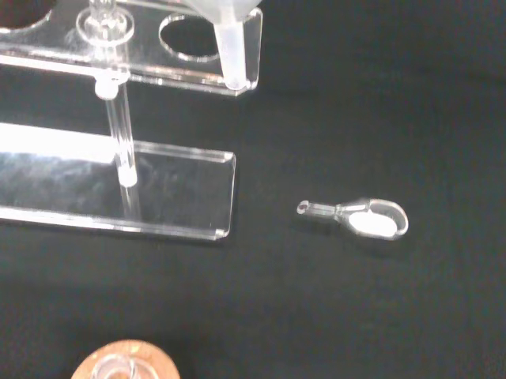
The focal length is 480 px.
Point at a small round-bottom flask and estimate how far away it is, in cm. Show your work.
Position in the image: (122, 359)
Opposite edges: (85, 359), (171, 359)
Size in the image = 171 - 85 = 86 px
Real size ≈ 5.9 cm
Depth = focal length * real size / size in the image = 480 * 5.9 / 86 = 32.9 cm
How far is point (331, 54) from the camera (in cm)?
60.5
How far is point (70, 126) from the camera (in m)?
0.486
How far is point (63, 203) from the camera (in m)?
0.439
